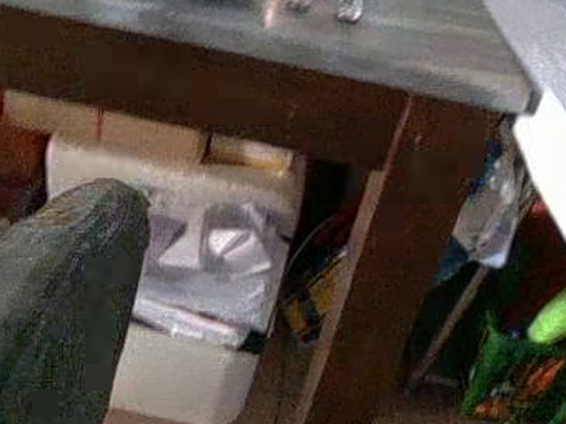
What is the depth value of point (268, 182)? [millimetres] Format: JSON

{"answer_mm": 1021}

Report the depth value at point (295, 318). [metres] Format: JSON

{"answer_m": 1.098}

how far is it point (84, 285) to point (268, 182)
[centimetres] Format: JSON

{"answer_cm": 94.6}

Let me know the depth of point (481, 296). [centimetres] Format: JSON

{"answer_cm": 98.0}

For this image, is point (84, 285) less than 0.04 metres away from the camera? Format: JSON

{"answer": false}

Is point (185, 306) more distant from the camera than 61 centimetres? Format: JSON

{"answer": true}

